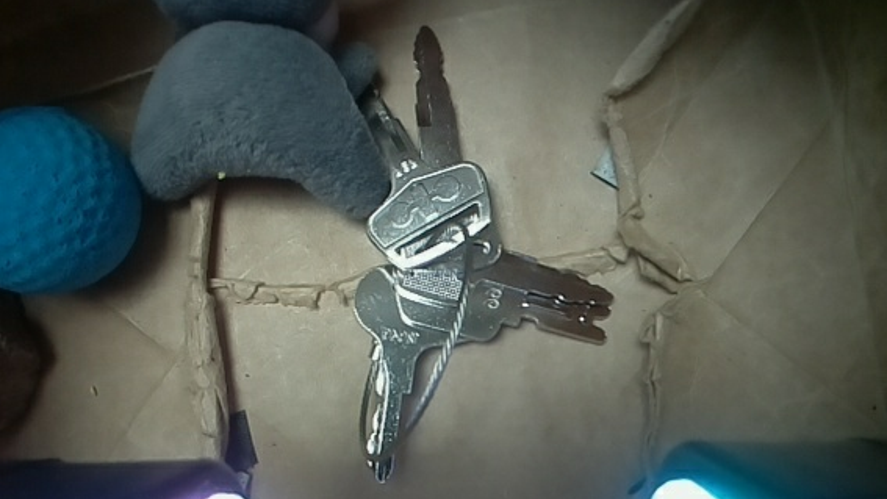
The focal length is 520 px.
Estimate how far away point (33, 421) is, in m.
0.129
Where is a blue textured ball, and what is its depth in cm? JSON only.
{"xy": [46, 193], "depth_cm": 9.6}
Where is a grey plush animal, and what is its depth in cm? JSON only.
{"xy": [251, 96], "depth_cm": 9.6}
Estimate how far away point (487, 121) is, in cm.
12.4
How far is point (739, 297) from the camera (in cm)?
11.8
